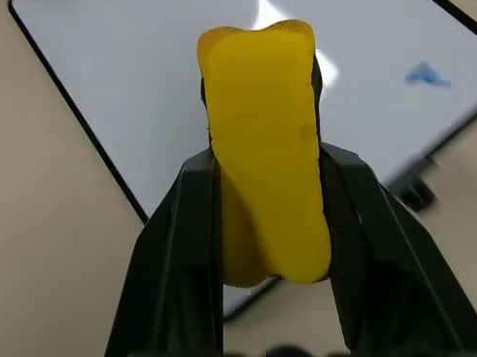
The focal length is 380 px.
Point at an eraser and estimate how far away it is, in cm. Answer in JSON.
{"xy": [264, 156], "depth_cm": 8.6}
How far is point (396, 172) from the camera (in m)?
0.167
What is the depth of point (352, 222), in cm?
7.1
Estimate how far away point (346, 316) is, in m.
0.073
